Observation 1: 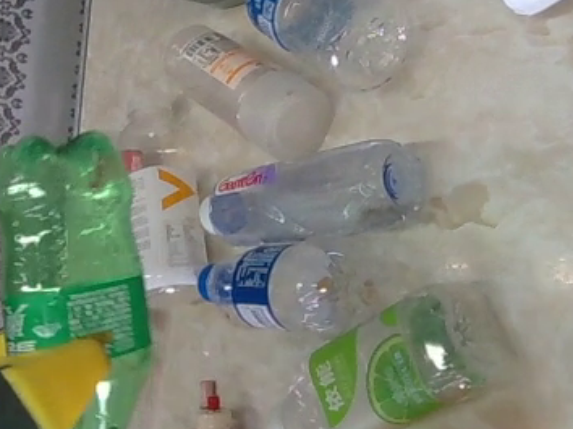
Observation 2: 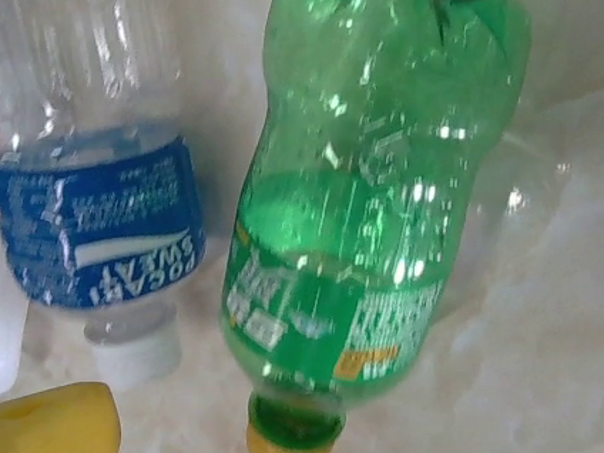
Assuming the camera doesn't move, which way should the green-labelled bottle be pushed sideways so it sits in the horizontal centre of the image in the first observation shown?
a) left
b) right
b
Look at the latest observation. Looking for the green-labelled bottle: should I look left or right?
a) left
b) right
b
